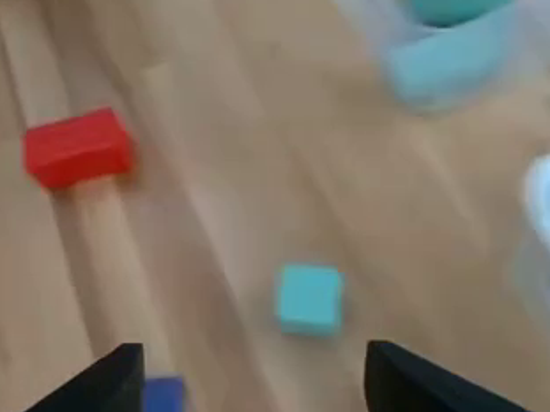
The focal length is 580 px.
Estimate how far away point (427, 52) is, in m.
0.326
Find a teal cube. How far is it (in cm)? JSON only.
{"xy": [308, 303], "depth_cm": 28.6}
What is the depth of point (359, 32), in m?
0.368
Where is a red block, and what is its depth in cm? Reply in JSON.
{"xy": [80, 147], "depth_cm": 34.8}
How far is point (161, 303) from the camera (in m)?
0.333
